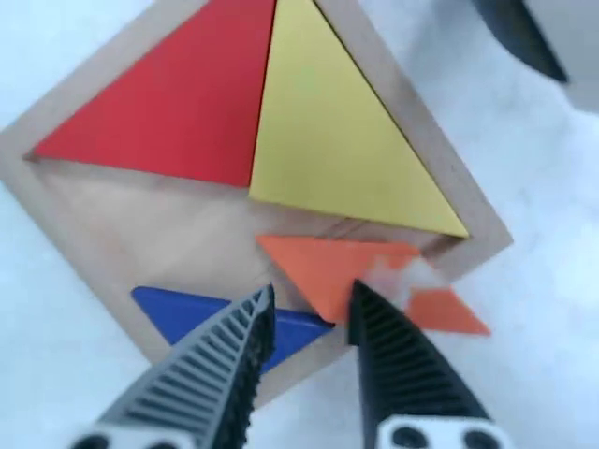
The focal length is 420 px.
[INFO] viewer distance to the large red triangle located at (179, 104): 0.132 m
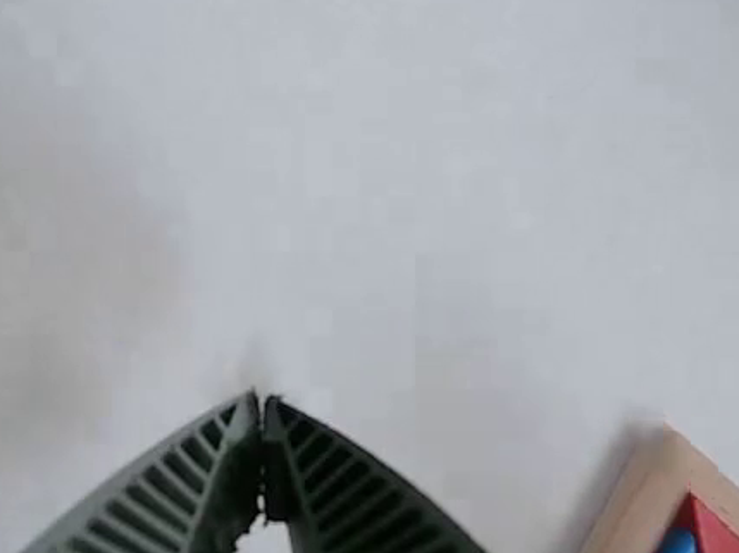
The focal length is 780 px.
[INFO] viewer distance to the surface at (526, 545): 0.183 m
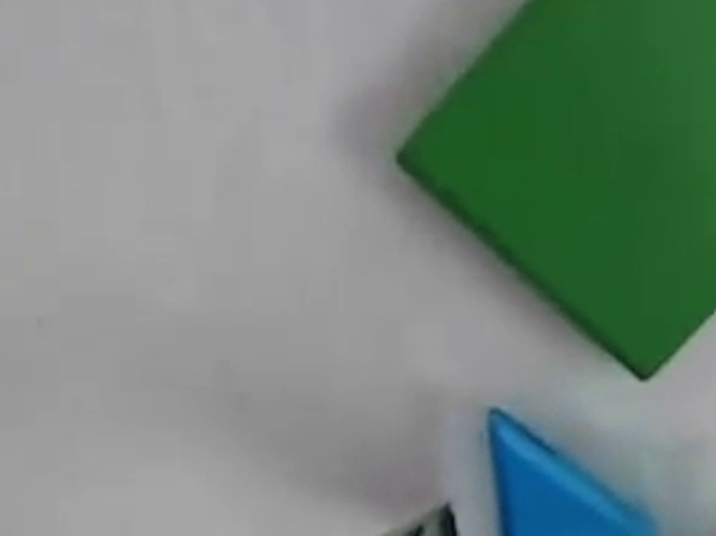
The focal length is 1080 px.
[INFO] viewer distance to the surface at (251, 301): 0.121 m
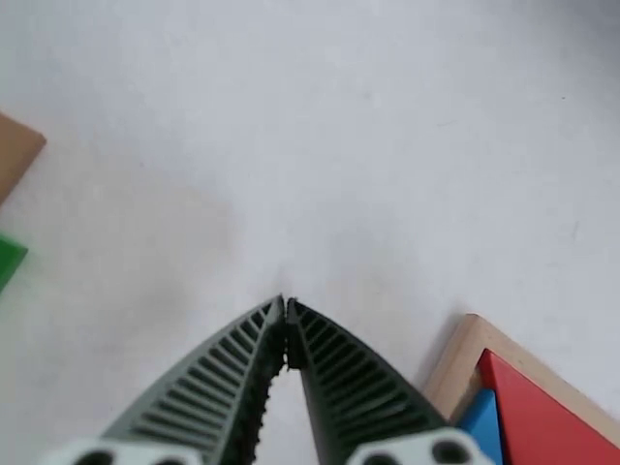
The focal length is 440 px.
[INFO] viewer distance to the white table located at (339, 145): 0.185 m
